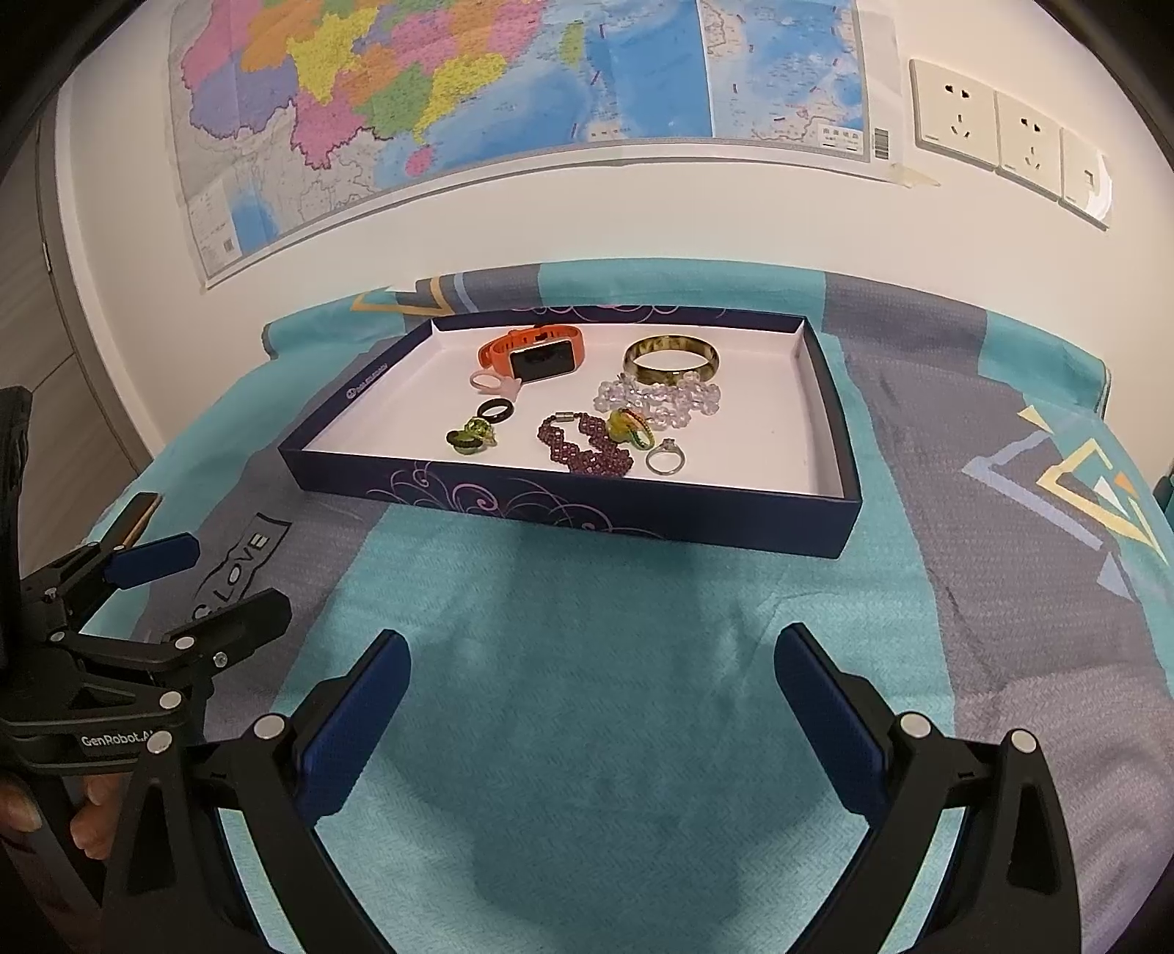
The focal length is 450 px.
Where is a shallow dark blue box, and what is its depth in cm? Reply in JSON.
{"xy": [784, 521], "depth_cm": 15.3}
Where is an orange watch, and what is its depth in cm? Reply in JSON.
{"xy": [536, 352], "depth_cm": 27.2}
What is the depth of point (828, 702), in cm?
7.6
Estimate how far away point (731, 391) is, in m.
0.252
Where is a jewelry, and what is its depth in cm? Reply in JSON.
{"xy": [609, 459], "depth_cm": 21.5}
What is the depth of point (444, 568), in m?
0.182
